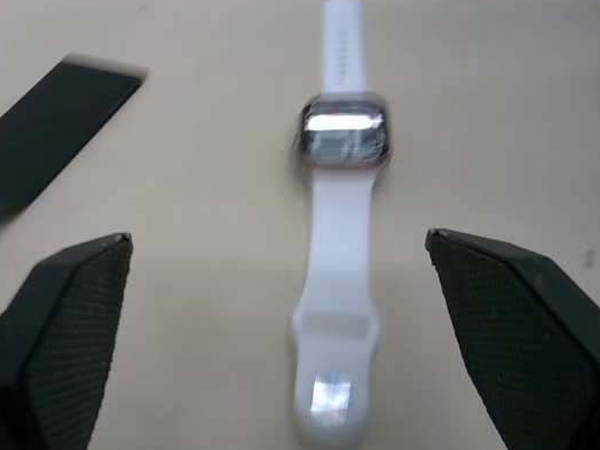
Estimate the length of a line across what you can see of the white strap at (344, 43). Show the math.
True size ≈ 2.1 cm
Endpoints: (323, 44), (362, 43)
Apparent size = √((362 - 323)² + (44 - 43)²) = 39 px
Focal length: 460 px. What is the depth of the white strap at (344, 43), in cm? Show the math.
Distance from the camera = focal length · true size / apparent size = 460 · 2.1 / 39 = 24.8 cm
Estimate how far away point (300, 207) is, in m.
0.176
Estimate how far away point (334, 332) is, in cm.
14.1
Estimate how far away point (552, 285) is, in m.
0.067
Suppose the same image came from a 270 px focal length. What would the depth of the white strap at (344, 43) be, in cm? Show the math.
Distance from the camera = focal length · true size / apparent size = 270 · 2.1 / 39 = 14.5 cm
